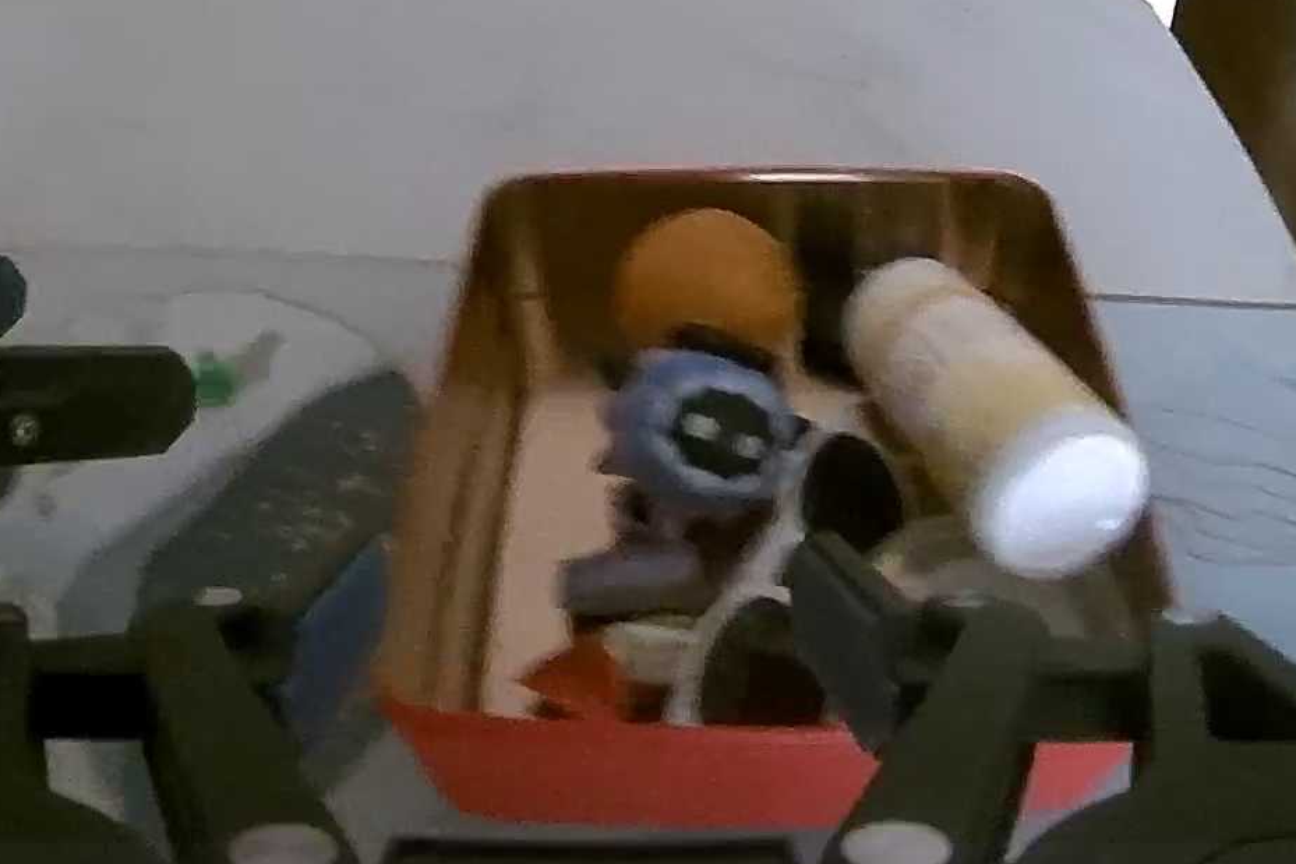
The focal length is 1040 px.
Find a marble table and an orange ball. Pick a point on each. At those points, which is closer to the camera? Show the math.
Marble table: at (85, 84), depth ≈ 53.5 cm
Orange ball: at (703, 272), depth ≈ 30.1 cm
Depths: 30.1 < 53.5
Closer: orange ball
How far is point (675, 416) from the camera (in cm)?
26.6
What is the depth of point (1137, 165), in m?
0.408
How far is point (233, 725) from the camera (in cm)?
7.1
